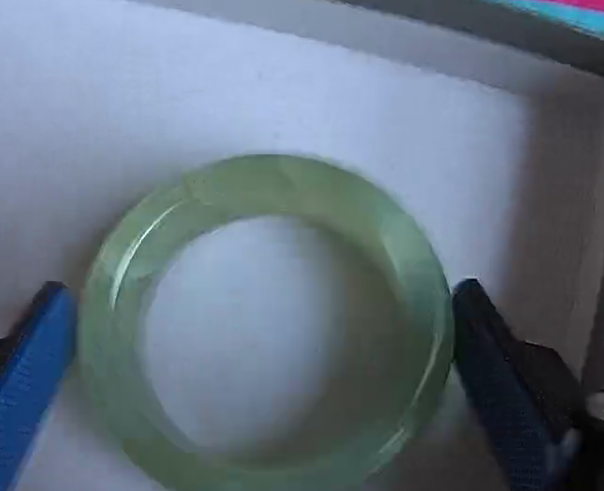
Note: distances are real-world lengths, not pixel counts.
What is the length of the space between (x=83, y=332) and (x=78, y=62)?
10.3 cm

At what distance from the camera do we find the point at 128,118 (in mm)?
161

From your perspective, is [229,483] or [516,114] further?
[516,114]

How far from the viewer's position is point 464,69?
15.2cm

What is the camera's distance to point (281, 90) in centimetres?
16.1

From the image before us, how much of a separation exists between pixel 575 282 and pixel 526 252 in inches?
0.59

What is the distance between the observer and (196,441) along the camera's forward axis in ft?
0.415

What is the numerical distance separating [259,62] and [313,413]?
100 millimetres

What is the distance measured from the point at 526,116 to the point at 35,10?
0.170m

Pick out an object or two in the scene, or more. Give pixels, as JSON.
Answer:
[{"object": "pale green bangle", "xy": [267, 335]}]

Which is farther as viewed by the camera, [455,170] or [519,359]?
[455,170]

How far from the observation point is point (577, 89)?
0.458 feet

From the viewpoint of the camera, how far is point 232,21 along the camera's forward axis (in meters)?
0.168

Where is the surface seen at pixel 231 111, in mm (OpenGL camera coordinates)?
(-20, 38, -159)

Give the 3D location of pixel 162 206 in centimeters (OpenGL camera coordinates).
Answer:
(-2.9, 0.8, -11.8)

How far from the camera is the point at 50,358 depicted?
0.309 ft

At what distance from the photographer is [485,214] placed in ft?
0.467

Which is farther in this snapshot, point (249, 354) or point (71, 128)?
point (71, 128)
